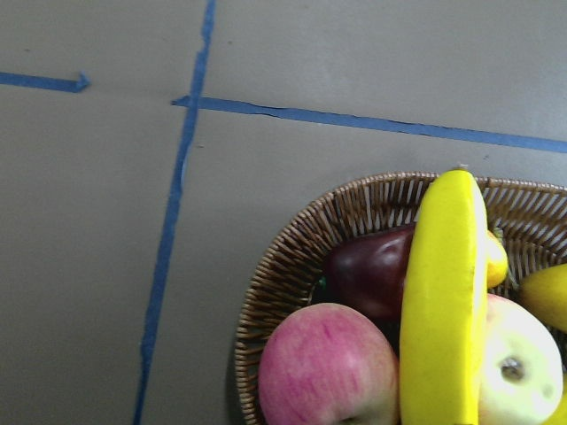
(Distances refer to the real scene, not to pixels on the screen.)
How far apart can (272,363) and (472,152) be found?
235 mm

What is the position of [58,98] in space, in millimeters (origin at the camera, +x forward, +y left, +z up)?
(327, 181, 90)

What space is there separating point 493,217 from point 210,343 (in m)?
0.225

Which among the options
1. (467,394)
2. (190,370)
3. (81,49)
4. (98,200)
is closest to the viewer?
(467,394)

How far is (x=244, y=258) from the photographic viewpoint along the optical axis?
30.9 cm

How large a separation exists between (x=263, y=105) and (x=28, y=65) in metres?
0.194

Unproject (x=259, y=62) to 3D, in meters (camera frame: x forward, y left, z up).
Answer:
(0.343, 0.021, 0.125)

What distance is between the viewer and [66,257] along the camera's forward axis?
303 millimetres

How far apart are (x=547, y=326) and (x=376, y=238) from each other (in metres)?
0.147

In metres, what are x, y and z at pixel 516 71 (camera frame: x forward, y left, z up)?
(0.353, -0.200, 0.121)

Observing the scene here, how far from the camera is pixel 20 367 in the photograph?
286 mm

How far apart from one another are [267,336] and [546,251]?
0.219 metres

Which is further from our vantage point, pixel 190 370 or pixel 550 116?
pixel 550 116

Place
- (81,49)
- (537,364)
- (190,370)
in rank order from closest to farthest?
1. (537,364)
2. (190,370)
3. (81,49)

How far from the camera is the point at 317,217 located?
0.278m

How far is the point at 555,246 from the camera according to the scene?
0.307 metres

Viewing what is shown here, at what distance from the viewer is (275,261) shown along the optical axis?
270mm

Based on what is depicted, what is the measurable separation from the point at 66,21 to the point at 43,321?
0.244 m

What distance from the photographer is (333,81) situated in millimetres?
343

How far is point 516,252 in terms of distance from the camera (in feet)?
1.008

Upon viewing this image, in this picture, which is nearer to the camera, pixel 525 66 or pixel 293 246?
pixel 293 246

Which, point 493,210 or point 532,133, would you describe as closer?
point 493,210

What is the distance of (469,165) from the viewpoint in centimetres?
33.3
